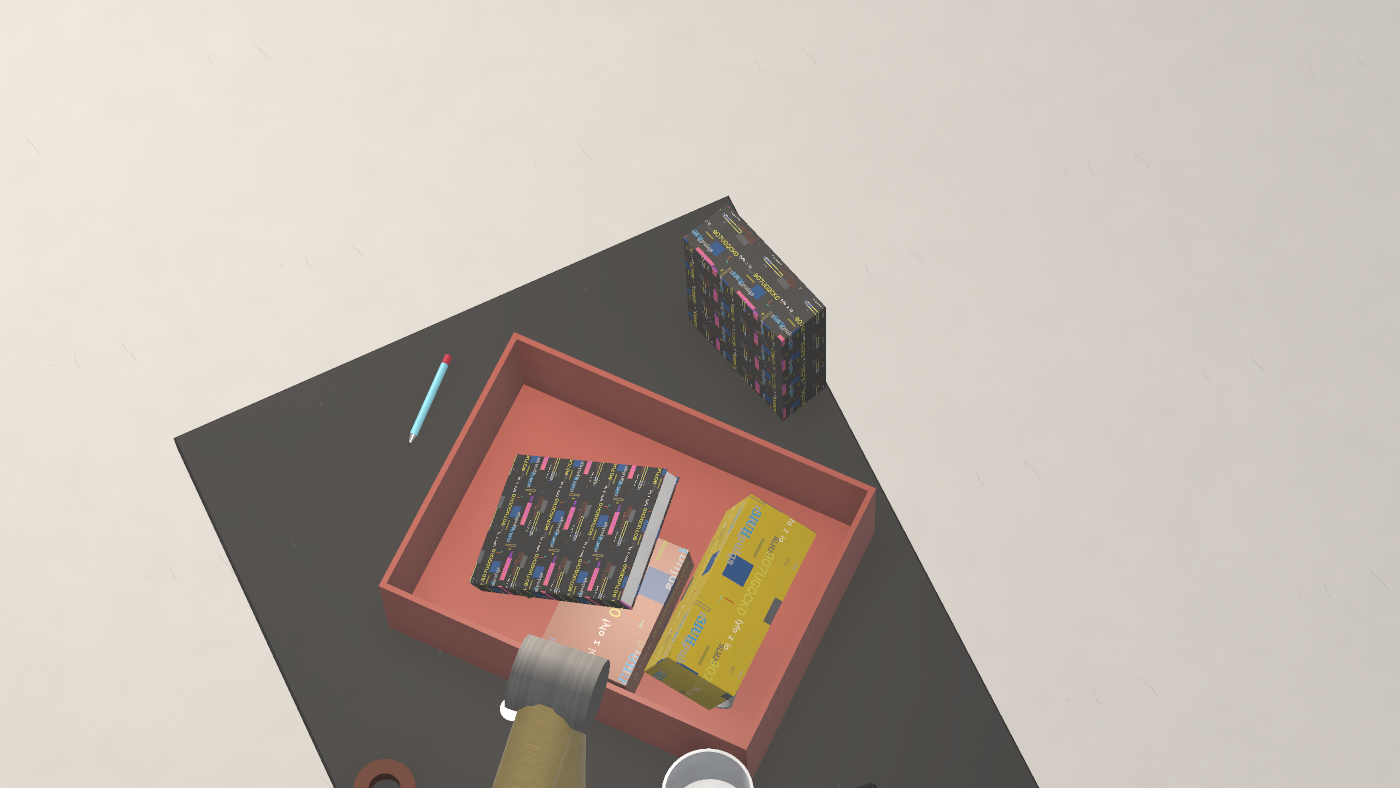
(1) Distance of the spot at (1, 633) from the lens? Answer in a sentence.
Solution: Looking through the camera, the spot at (1, 633) is about 5.68 m away.
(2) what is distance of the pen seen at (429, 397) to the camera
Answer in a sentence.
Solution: The camera sees the pen seen at (429, 397) at a depth of 4.77 m.
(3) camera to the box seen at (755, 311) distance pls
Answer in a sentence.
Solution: In camera coordinates, the box seen at (755, 311) has a depth of 4.58 m.
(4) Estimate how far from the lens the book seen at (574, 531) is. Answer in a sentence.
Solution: From where the picture was taken, the book seen at (574, 531) is about 4.59 m away.
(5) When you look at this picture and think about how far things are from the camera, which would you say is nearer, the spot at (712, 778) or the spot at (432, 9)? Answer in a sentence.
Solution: When the spot at (712, 778) and the spot at (432, 9) are compared by distance to the camera, the closer is the spot at (712, 778).
